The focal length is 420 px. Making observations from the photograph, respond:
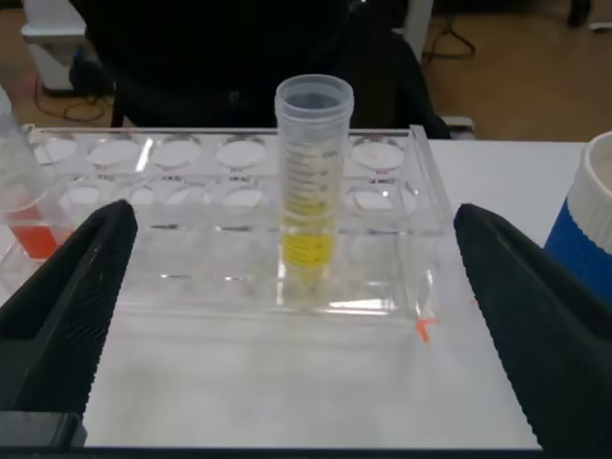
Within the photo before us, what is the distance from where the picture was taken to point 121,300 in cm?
23.7

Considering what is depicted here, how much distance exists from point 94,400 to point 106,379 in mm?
12

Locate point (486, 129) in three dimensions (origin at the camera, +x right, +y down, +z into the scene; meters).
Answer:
(0.700, -0.391, 1.695)

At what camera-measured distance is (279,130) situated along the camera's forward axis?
0.564 ft

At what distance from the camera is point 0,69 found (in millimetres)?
2067

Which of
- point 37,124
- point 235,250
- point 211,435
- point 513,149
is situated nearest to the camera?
point 211,435

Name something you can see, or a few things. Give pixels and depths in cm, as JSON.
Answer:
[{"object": "yellow tube", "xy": [309, 191], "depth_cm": 18.5}]

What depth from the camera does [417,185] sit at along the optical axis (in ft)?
0.711

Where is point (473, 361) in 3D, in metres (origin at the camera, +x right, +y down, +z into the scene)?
(0.085, 0.068, 0.219)

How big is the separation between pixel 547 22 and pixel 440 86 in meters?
1.033

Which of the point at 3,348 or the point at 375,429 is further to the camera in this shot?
the point at 375,429

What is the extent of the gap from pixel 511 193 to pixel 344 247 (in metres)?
0.136

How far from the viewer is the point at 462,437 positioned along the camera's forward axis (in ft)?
0.633

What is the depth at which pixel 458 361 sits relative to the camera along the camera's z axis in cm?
21.9

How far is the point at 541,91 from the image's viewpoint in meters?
1.907

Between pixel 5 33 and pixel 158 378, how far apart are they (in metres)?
3.137

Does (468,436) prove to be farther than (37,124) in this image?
No

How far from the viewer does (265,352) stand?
8.58 inches
